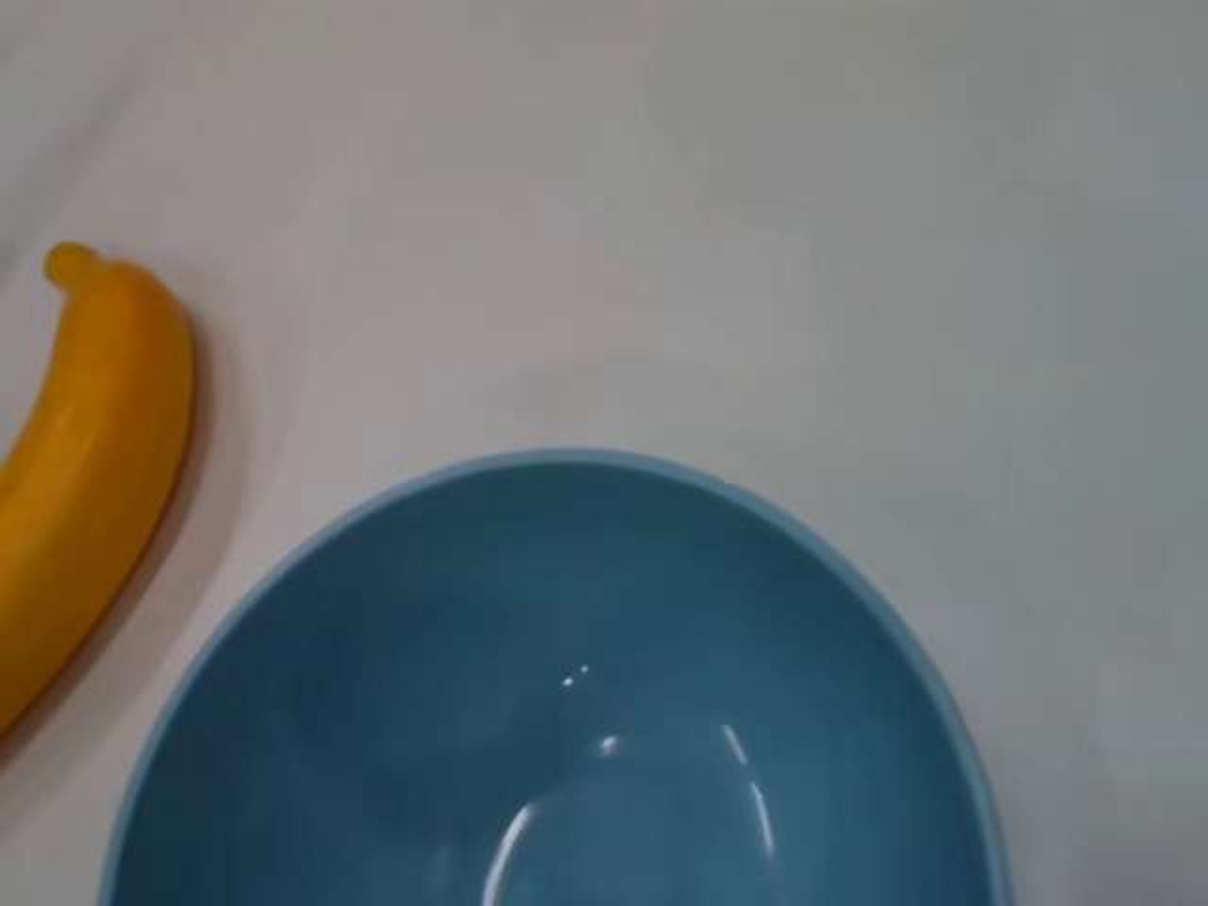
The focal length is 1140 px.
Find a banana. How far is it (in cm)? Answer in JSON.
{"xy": [83, 472], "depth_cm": 28.8}
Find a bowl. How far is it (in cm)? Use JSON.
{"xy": [567, 699], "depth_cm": 24.4}
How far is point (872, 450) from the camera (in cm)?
26.4
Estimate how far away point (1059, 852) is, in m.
0.220
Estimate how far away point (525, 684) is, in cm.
24.2
